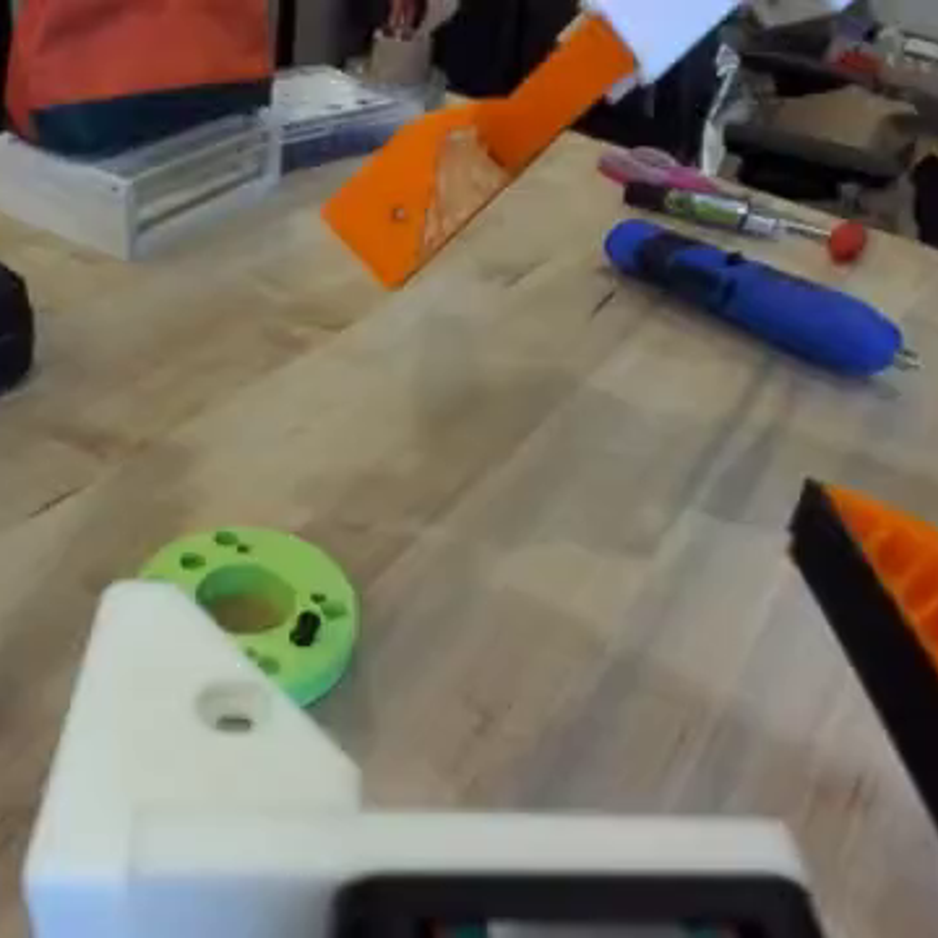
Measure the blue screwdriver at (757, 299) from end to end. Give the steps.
Physical span ≈ 22.5 cm
Opposite edges: (606, 239), (918, 364)
Span in pixels = √((918 - 606)² + (364 - 239)²) = 336 px
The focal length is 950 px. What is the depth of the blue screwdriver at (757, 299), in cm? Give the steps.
Depth = focal length · physical span / span in pixels = 950 · 22.5 / 336 = 63.6 cm
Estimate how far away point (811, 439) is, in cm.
55.1
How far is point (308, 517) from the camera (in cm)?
43.8
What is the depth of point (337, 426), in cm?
49.8
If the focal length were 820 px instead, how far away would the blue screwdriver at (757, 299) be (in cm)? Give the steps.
Depth = focal length · physical span / span in pixels = 820 · 22.5 / 336 = 54.9 cm
